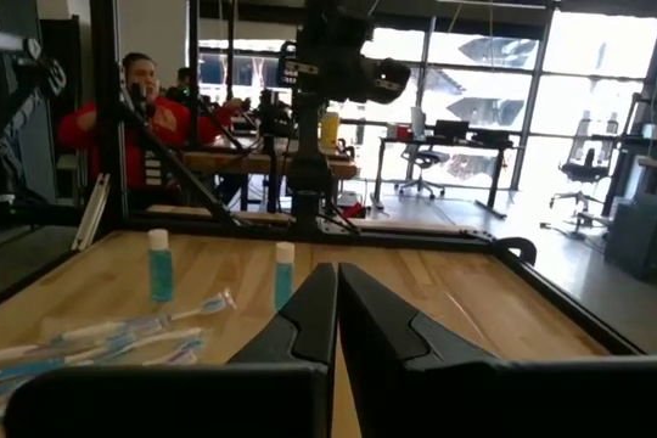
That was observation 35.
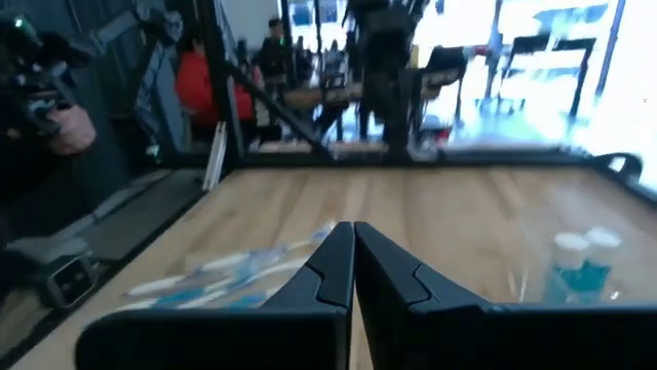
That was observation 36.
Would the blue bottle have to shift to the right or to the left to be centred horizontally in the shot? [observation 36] left
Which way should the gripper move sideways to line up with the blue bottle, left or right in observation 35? left
